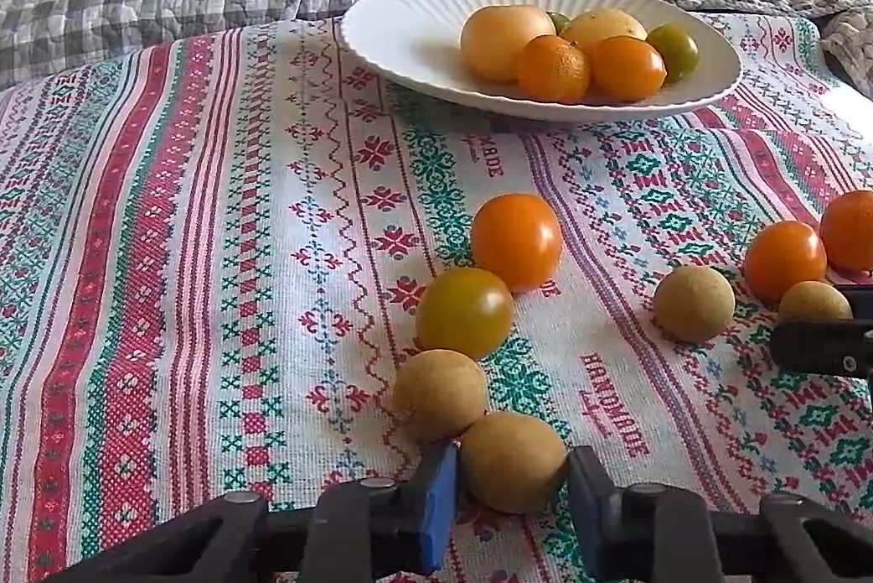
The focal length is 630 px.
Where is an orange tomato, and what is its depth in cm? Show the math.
Position in the image: (513, 237)
Edges: (479, 209), (556, 267)
Size in the image = sqrt((556 - 479)^2 + (267 - 209)^2) = 96 px
Physical size ≈ 3.3 cm
Distance = focal length * physical size / size in the image = 630 * 3.3 / 96 = 21.7 cm
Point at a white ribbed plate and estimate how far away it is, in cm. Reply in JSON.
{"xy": [402, 29], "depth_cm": 31.8}
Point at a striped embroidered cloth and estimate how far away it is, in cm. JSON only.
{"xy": [142, 283], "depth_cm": 19.9}
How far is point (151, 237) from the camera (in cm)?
21.2
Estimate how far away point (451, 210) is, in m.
0.252
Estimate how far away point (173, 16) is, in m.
0.342
